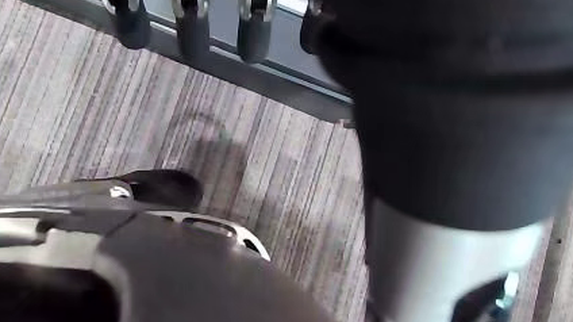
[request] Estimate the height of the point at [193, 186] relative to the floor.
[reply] 0.0 centimeters
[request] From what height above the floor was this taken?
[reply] 60.1 centimeters
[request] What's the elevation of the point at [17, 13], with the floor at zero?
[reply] 0.0 centimeters
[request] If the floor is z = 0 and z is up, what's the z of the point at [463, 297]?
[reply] 53.3 centimeters
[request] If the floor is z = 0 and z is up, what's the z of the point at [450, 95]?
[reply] 55.1 centimeters
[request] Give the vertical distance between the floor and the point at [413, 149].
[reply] 54.3 centimeters
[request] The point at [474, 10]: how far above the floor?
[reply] 55.8 centimeters
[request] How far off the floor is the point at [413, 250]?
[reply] 53.4 centimeters
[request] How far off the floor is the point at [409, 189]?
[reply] 53.9 centimeters
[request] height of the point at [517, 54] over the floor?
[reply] 55.7 centimeters
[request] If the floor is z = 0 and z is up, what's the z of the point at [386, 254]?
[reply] 52.9 centimeters
